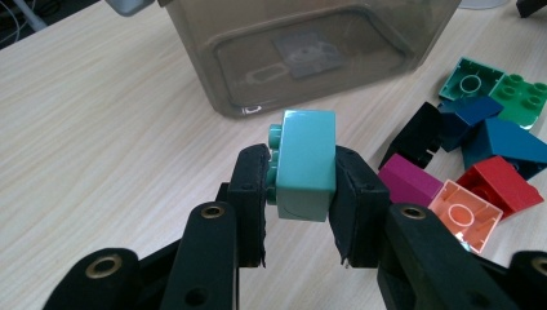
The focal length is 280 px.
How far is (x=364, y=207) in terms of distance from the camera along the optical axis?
73 mm

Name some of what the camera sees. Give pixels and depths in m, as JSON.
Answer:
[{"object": "turquoise brick", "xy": [305, 165], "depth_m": 0.094}]

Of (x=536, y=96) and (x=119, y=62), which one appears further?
(x=119, y=62)

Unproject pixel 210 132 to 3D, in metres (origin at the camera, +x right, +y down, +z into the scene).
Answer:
(-0.051, -0.019, 0.231)

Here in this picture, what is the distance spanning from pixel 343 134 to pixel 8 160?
0.896 feet

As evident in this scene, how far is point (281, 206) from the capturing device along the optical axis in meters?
0.099

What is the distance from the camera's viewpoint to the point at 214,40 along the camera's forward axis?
0.164m

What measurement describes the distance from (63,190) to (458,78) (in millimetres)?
321

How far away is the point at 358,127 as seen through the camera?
0.734 ft

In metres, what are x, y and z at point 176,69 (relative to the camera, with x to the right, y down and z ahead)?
(-0.097, -0.086, 0.279)

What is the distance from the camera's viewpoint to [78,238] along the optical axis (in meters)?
0.187

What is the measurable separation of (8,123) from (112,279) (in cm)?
29.2

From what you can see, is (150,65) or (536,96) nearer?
(536,96)

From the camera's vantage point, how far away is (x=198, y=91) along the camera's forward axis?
10.20 inches

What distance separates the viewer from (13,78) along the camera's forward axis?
0.945 ft

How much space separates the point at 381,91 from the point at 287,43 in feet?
0.357

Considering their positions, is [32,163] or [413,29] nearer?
[413,29]

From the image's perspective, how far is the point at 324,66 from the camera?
8.24 inches
